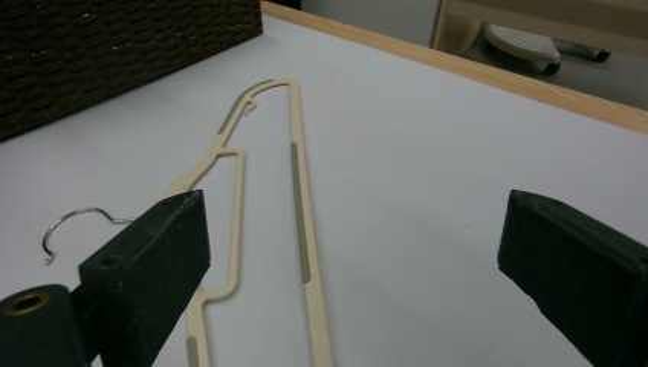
The point at (26, 97) or the point at (341, 265), farther from camera? Reply in plain English. Given the point at (26, 97) and the point at (341, 265), the farther one from the lens is the point at (26, 97).
The point at (126, 175) or the point at (329, 106), farther from camera? Reply in plain English. Given the point at (126, 175) and the point at (329, 106), the farther one from the lens is the point at (329, 106).
The point at (259, 124) or the point at (199, 187), farther from camera? Reply in plain English. Given the point at (259, 124) and the point at (199, 187), the farther one from the lens is the point at (259, 124).
